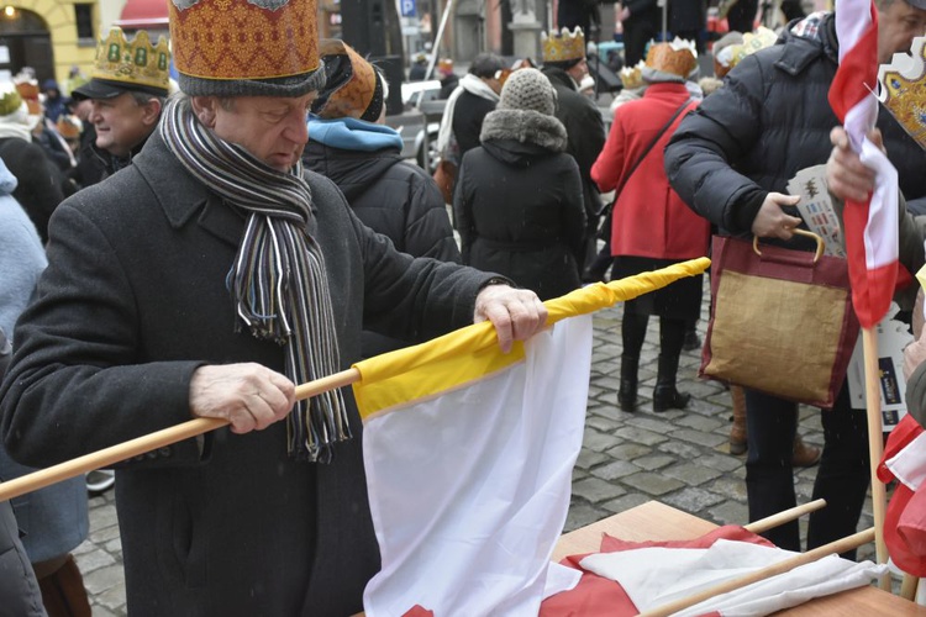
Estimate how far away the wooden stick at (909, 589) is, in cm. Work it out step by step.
Opposite edges: (910, 574), (910, 600)
Actual size: about 5.7 cm
Size in pixels = 600 - 574 = 26 px
Focal length: about 1080 px
Depth = focal length * actual size / size in pixels = 1080 * 5.7 / 26 = 236.8 cm
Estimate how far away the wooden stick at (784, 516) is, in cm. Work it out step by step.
Opposite edges: (747, 530), (825, 501)
Actual size: about 20.1 cm
Size in pixels = sqrt((825 - 747)^2 + (530 - 501)^2) = 83 px
Depth = focal length * actual size / size in pixels = 1080 * 20.1 / 83 = 261.5 cm
